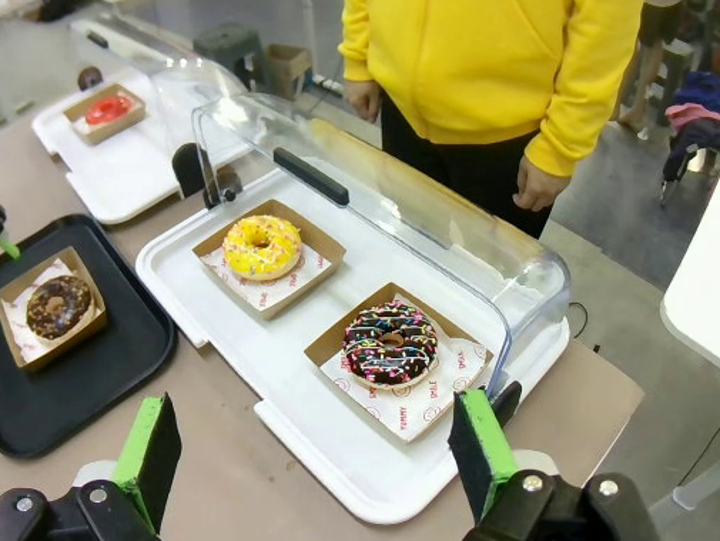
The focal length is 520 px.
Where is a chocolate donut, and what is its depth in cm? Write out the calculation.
Pixel: (392, 341)
Edge pixels: (347, 359), (434, 332)
Span in pixels = sqrt((434 - 347)^2 + (359 - 332)^2) = 91 px
Actual span ≈ 9.0 cm
Distance from the camera = focal length * actual span / span in pixels = 520 * 9.0 / 91 = 51.4 cm
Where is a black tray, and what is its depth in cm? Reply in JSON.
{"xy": [34, 410], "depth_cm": 49.0}
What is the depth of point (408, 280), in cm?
59.4
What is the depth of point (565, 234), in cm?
175.6
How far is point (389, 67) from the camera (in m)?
0.787
